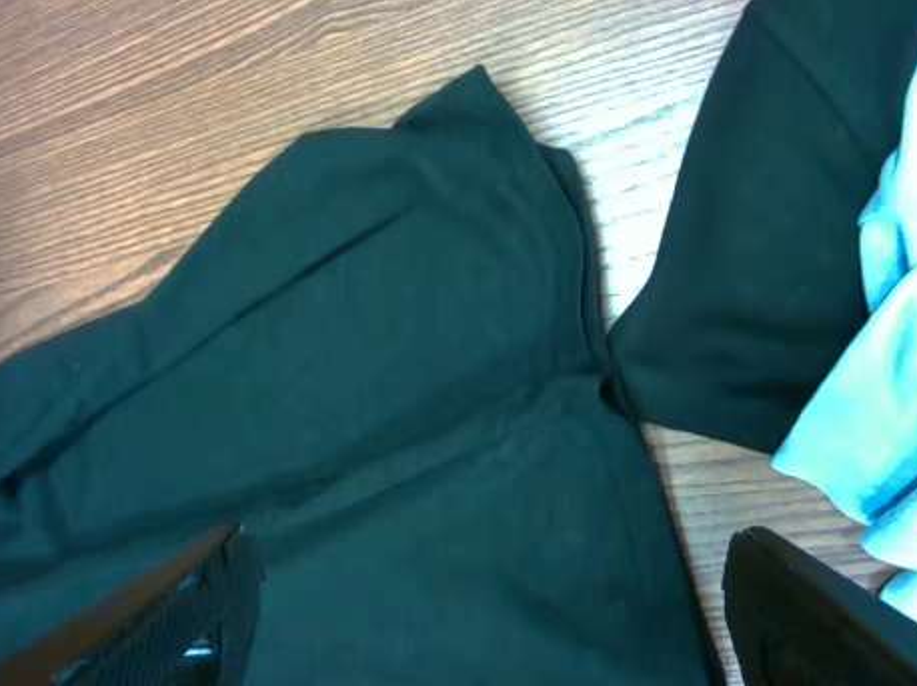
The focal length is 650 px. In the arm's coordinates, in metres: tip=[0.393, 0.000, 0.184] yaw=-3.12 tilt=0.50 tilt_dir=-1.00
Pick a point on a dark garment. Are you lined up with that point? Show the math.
Dark garment: at (729, 337)
Where the gripper would land: (613, 401)
Offset right in the image ≈ 0.047 m
Offset up in the image ≈ 0.029 m
Image right, in the arm's axes = (cos(yaw), sin(yaw)) = (cos(-3.12), sin(-3.12)) = (-1.000, -0.022)
Image up, in the arm's axes = (-sin(yaw), cos(yaw)) = (0.022, -1.000)
Move = offset right × image right + offset up × image up = 0.047 × (-1.000, -0.022) + 0.029 × (0.022, -1.000) = (-0.046, -0.030) m
New position = tip + move = (0.393, 0.000) + (-0.046, -0.030) = (0.347, -0.030) m
Distance to move = √((-0.046)² + (-0.030)²) = 0.055 m
Lined up (within 0.02 m)? 0.055 ≥ 0.02, so no
